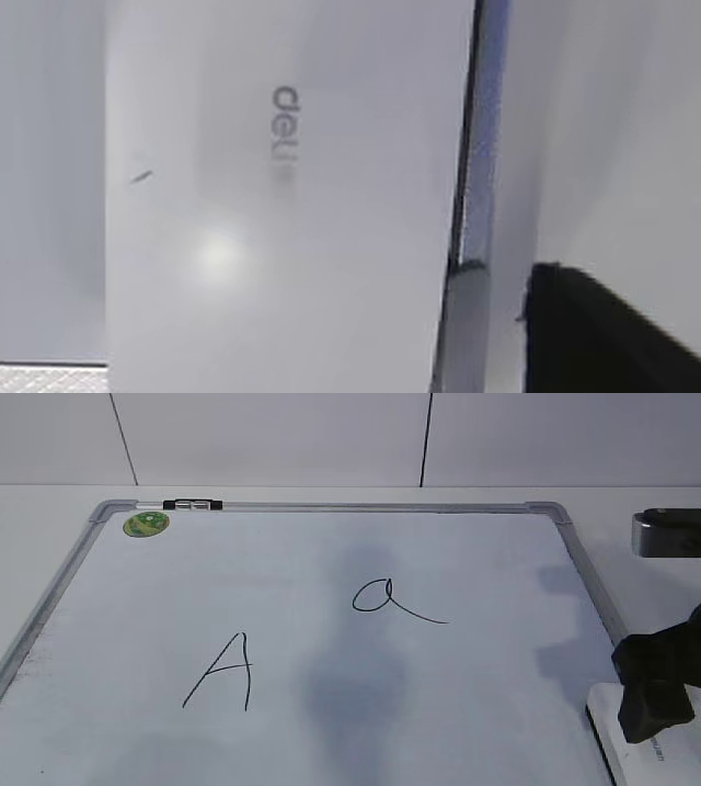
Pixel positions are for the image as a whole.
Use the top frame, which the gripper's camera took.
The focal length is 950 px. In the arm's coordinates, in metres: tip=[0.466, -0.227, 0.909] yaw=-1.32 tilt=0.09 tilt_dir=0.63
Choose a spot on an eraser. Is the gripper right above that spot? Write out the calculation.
Eraser: pixel (292, 89)
Going straight down, the gripper lands at: (251, 189)
Offset right in the picture ≈ 0.007 m
Offset up in the picture ≈ 0.018 m
Picture right, in the arm's axes = (cos(yaw), sin(yaw)) = (cos(-1.32), sin(-1.32)) = (0.248, -0.969)
Picture up, in the arm's axes = (-sin(yaw), cos(yaw)) = (0.969, 0.248)
Move = offset right × picture right + offset up × picture up = 0.007 × (0.248, -0.969) + 0.018 × (0.969, 0.248) = (0.019, -0.002) m
Goal = tip + move = (0.466, -0.227) + (0.019, -0.002) = (0.485, -0.229) m
Length of the move = √(0.019² + (-0.002)²) = 0.019 m
Lined up (within 0.02 m)? 0.019 < 0.02, so yes
